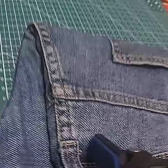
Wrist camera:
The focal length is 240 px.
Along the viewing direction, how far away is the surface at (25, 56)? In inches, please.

8.2 inches

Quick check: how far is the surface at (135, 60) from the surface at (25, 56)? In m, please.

0.107 meters

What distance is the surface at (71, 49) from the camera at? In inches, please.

8.5 inches

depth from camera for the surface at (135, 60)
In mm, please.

233 millimeters

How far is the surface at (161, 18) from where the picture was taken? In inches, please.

14.6 inches

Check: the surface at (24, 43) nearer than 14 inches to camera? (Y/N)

Y

